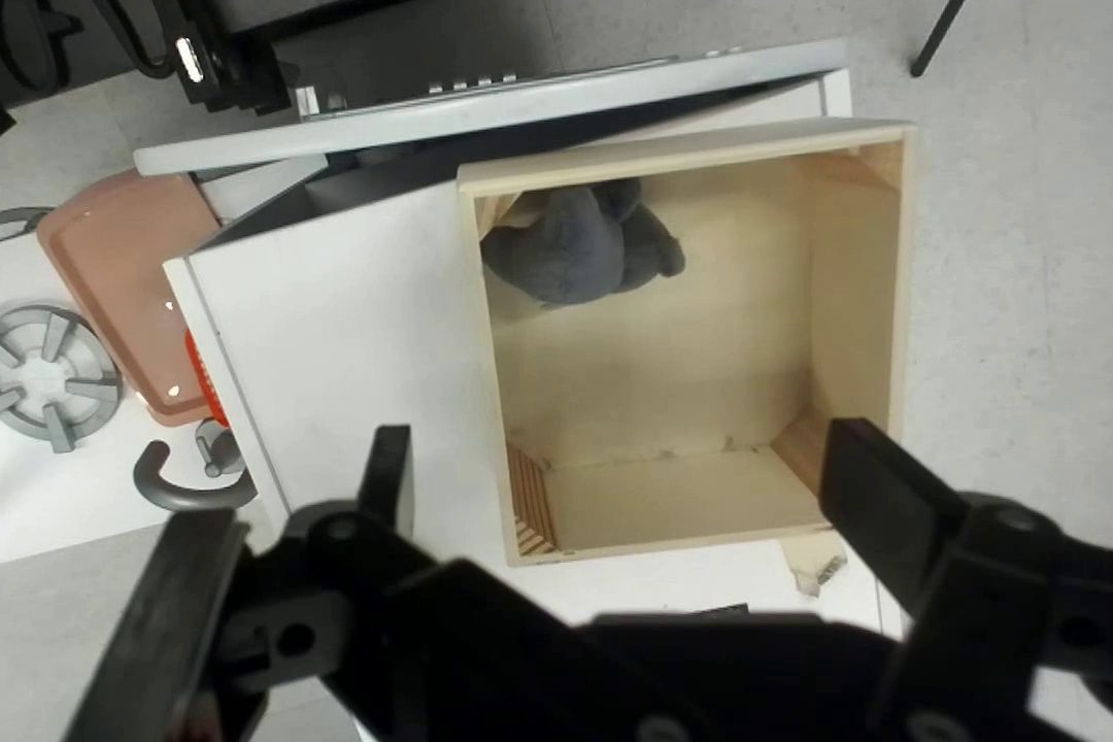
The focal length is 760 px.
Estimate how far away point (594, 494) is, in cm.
29.0
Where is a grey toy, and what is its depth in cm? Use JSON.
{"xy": [598, 245], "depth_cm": 23.0}
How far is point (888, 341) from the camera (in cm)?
23.2
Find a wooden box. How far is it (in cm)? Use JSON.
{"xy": [672, 388], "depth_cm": 30.0}
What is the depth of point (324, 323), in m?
0.296
